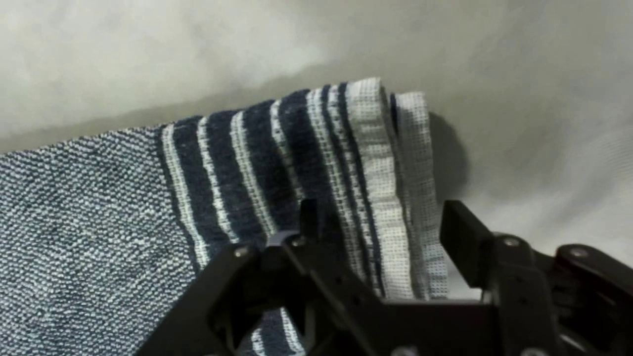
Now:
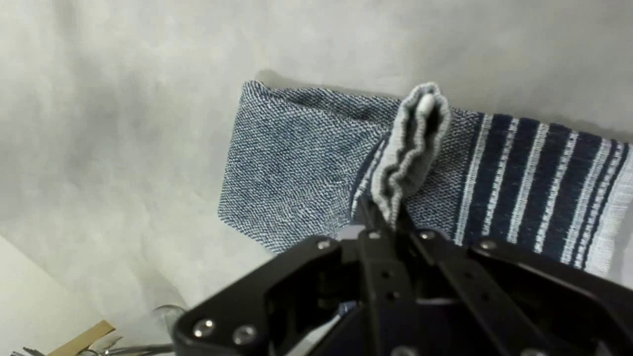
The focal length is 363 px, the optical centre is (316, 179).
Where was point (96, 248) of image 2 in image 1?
out of view
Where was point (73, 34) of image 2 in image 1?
out of view
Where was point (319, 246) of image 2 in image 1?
on the gripper
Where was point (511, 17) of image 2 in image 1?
[302, 26]
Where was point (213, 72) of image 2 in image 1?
out of view
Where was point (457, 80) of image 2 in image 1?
hidden
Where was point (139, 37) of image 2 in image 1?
out of view
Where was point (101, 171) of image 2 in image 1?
out of view
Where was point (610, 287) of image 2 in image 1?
on the gripper
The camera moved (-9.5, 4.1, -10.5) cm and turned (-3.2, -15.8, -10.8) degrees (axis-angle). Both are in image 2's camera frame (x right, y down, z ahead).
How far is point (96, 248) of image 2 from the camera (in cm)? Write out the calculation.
Same point in image 1: out of view, so can't triangulate
Depth by eye ≈ 59.9 cm
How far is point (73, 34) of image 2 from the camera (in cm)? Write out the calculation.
Same point in image 1: out of view, so can't triangulate
Depth by eye ≈ 55.0 cm
